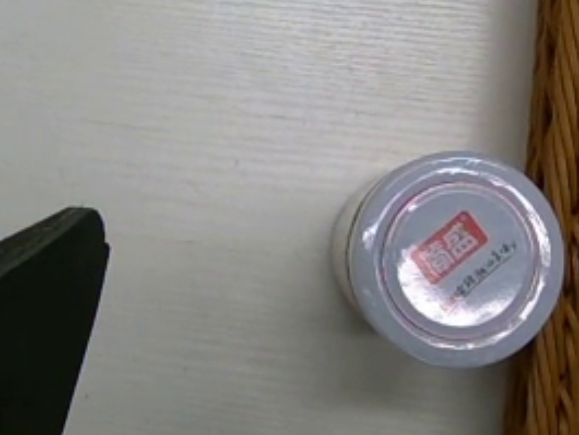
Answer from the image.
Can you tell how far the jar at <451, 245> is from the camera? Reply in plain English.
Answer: The camera is separated from the jar at <451, 245> by 9.5 inches.
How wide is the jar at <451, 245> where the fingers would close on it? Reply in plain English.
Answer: The jar at <451, 245> is approximately 2.4 inches in width.
